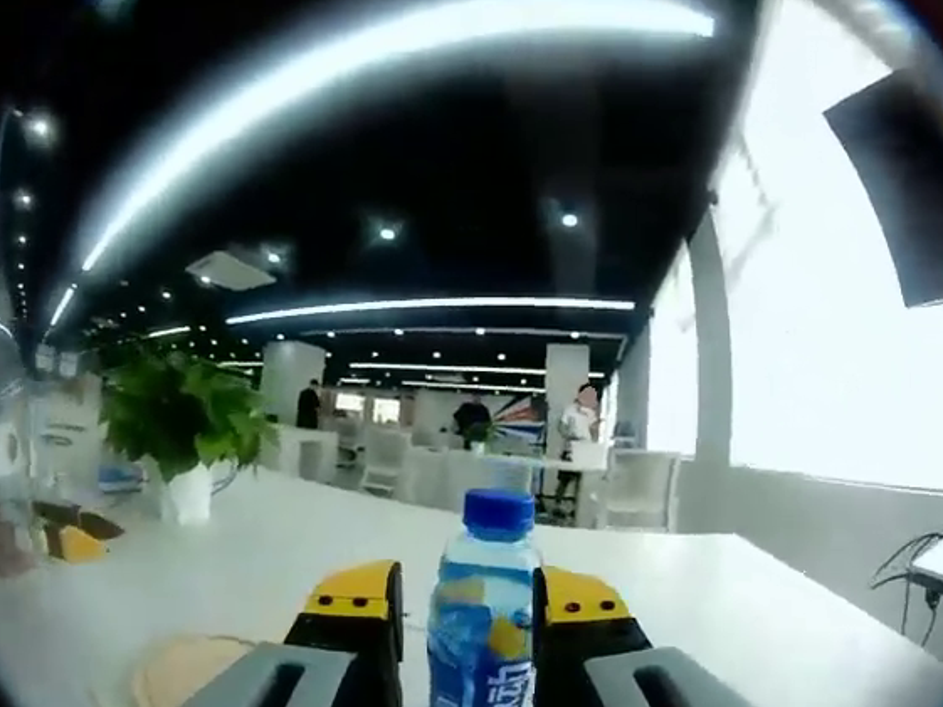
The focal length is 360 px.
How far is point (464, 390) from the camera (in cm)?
507.7
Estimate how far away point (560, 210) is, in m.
2.58
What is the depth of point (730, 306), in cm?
171.7
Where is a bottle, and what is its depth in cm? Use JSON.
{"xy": [481, 598], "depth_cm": 16.5}
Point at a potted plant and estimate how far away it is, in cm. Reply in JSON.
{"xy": [179, 417], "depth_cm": 42.6}
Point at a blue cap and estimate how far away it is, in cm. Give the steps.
Pixel: (496, 514)
Edges: (464, 514), (533, 514)
Span in the image = 533 - 464 = 69 px
Physical span ≈ 3.7 cm
Depth = focal length * physical span / span in the image = 360 * 3.7 / 69 = 19.3 cm
